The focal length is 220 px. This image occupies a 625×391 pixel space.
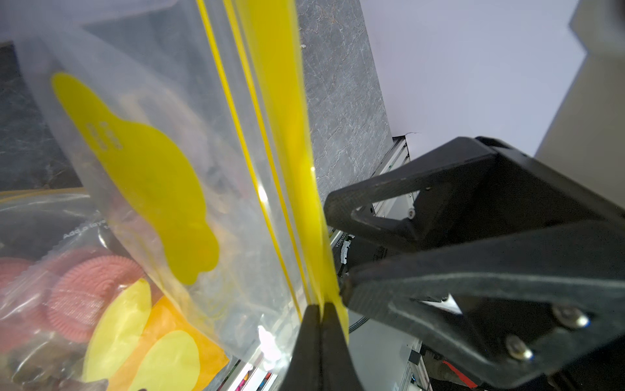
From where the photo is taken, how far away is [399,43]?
0.414 meters

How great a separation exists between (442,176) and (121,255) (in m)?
0.200

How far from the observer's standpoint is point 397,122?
0.509 metres

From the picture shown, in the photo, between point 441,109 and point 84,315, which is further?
point 441,109

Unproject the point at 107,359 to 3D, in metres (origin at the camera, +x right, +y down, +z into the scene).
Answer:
(-0.121, 0.091, 0.128)

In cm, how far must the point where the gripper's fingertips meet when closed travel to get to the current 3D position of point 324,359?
3.2

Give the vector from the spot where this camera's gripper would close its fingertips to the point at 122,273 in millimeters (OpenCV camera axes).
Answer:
(-122, -3, 44)

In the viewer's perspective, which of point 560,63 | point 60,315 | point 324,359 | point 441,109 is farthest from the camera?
point 441,109

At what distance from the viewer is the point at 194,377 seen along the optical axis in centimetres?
16.9

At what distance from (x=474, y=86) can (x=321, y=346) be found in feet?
1.626

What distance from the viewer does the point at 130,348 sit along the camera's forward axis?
13.6 centimetres

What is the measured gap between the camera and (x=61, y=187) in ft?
0.473

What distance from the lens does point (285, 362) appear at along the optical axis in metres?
0.312

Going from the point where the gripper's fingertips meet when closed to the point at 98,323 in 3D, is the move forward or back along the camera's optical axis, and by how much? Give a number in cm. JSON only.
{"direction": "forward", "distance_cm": 3.1}

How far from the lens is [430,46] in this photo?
0.399 m

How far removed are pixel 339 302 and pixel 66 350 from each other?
6.06 inches

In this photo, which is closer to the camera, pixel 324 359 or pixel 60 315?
pixel 324 359

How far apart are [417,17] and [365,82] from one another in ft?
0.428

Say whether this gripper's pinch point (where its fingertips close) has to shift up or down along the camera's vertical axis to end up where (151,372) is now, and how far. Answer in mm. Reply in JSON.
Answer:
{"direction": "down", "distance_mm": 60}

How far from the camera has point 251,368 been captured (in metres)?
0.257

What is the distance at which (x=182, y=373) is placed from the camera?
0.161 meters

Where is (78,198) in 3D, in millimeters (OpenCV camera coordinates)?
(-162, 4, 150)

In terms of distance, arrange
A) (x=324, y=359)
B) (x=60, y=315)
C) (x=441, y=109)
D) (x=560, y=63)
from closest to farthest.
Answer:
(x=324, y=359) < (x=60, y=315) < (x=560, y=63) < (x=441, y=109)

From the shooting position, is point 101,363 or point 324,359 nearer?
point 324,359

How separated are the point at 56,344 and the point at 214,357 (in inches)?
4.00

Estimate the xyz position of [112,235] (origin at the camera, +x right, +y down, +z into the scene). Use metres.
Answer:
(-0.138, 0.027, 0.150)

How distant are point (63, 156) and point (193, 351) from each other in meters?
0.156
